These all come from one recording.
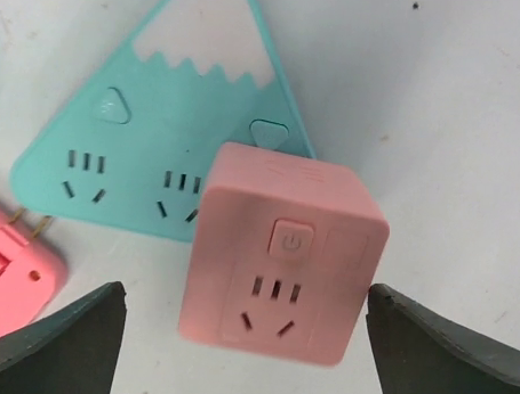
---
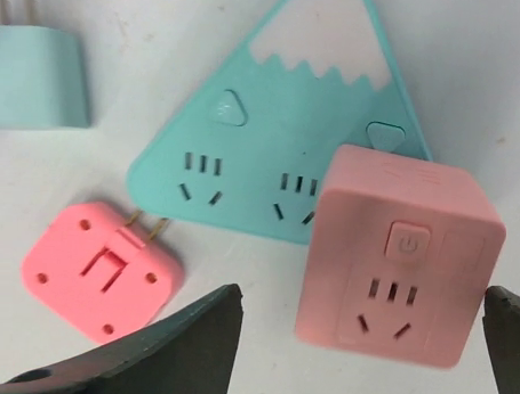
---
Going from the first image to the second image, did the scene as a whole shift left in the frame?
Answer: No.
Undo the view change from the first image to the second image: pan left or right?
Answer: Right.
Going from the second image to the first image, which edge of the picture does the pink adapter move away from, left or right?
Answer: Right.
